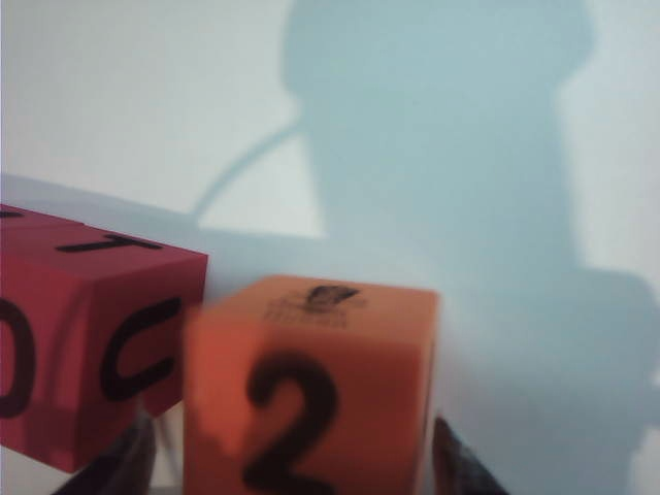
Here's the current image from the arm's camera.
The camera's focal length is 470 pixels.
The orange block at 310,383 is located 1.1 cm from the end effector's fingertips.
